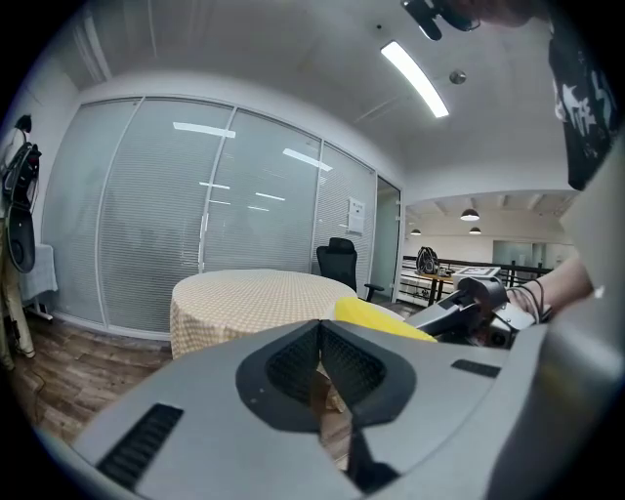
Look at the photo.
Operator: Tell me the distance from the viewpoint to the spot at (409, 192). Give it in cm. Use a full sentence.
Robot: The estimated depth of the spot at (409, 192) from the camera is 258.9cm.
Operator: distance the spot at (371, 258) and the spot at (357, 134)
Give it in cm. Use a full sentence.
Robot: Going straight from the spot at (371, 258) to the spot at (357, 134) covers 196.4cm.
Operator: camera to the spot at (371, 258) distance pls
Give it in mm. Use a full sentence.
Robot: The spot at (371, 258) has a depth from the camera of 2140mm.
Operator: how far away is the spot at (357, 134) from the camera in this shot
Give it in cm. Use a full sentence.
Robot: Along the camera's viewing axis, the spot at (357, 134) is 191.3cm out.
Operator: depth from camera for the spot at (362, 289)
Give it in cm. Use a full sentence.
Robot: The spot at (362, 289) has a depth from the camera of 211.9cm.
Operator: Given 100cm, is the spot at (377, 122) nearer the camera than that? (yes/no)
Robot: no
